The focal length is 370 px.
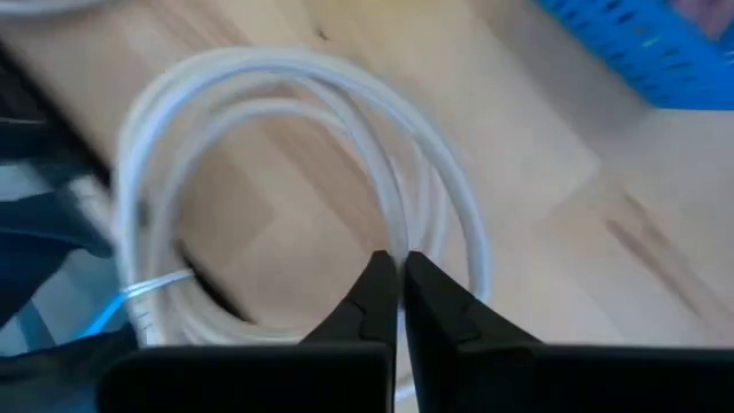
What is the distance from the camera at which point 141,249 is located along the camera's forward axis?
168 millimetres

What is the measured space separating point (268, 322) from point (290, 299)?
0.68 inches

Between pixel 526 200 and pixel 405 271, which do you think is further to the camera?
pixel 526 200

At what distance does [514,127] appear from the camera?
0.609 feet

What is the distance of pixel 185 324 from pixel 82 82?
0.135 meters

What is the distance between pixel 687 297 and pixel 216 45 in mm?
272

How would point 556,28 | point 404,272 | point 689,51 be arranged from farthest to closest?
1. point 556,28
2. point 689,51
3. point 404,272

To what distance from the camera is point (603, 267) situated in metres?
0.189

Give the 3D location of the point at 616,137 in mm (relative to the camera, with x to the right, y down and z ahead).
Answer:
(125, -34, 185)

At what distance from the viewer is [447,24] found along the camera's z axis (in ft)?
0.601

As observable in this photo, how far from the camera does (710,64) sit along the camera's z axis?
130 mm

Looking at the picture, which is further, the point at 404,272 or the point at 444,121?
the point at 444,121

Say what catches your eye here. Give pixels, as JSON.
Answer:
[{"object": "white coiled USB cable", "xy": [287, 149]}]

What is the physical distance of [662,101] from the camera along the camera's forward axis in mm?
173

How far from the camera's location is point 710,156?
0.184 metres

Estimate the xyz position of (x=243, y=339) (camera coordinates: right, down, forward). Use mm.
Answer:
(-59, 65, 181)

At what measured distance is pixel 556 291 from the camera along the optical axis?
7.51 inches

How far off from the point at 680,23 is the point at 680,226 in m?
0.109
